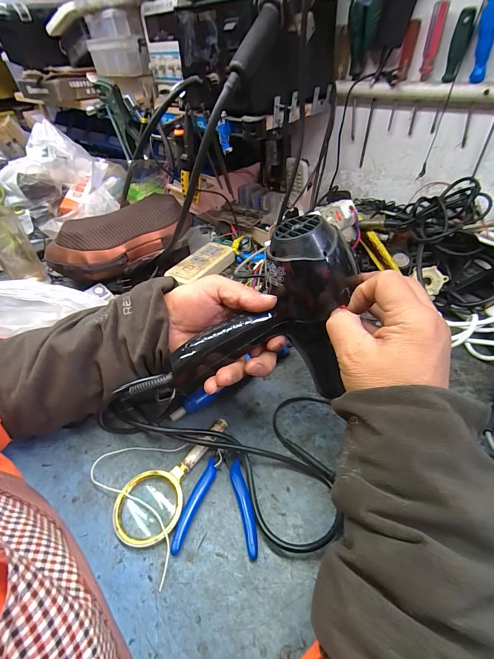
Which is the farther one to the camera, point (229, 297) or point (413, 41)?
point (413, 41)

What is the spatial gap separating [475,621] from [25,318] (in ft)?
1.583

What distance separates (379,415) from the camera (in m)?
0.200

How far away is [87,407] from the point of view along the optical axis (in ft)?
1.116

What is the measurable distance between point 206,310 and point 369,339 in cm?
15.0

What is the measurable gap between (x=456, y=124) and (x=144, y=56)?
2.126 ft

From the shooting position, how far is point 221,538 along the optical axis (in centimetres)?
29.4

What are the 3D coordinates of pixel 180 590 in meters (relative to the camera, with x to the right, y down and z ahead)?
(-0.059, 0.232, 0.266)

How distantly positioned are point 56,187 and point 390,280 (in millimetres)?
829

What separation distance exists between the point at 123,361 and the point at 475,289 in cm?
60.6

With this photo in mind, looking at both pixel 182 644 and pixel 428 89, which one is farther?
pixel 428 89

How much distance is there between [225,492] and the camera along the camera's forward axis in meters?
0.325

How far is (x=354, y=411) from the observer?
215 millimetres

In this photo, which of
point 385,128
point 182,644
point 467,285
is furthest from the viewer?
point 385,128

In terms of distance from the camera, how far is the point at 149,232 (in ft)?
1.922

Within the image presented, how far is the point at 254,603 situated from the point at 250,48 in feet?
2.041

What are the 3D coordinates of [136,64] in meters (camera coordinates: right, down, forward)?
(-0.243, -0.583, 0.656)

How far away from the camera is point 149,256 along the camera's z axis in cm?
58.9

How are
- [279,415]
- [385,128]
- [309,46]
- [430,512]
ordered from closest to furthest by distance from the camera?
1. [430,512]
2. [279,415]
3. [309,46]
4. [385,128]

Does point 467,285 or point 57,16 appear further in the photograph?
point 57,16

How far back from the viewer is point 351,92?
0.594 m

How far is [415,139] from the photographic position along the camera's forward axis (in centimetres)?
58.4

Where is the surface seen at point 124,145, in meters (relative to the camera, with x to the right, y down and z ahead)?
(-0.317, -0.476, 0.771)
